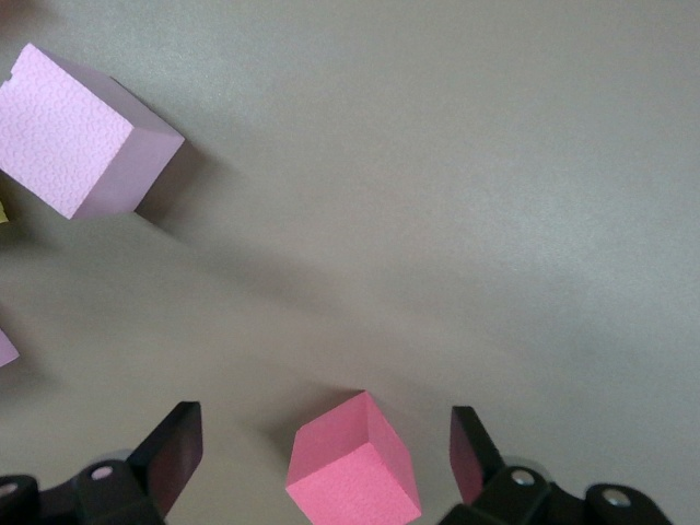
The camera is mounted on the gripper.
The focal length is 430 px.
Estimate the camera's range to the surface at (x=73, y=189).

~21 cm.

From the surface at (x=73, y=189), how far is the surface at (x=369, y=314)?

~18 cm.

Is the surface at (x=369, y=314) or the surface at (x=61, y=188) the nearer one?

The surface at (x=61, y=188).

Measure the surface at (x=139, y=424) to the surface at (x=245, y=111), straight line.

~23 cm.

